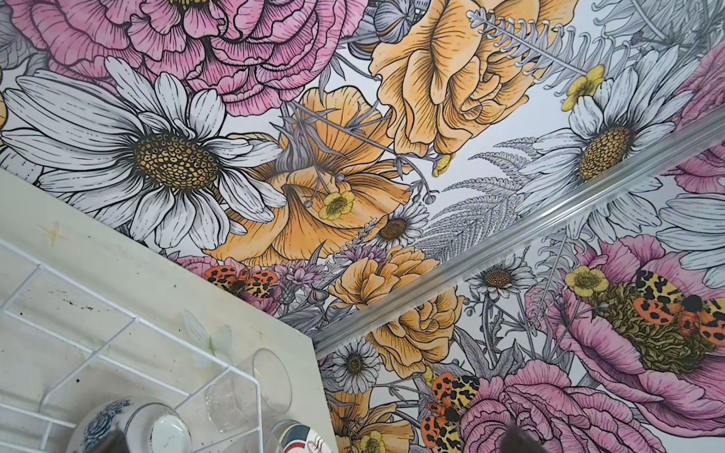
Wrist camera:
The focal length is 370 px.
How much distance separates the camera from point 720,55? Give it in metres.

Approx. 0.683 m

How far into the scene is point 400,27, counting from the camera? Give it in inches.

Approx. 18.0 in

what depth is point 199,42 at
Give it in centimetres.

Approx. 38.4 cm

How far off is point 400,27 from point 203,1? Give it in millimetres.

Approx. 223 mm

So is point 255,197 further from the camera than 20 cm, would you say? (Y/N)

Y

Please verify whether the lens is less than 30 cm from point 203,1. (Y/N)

N

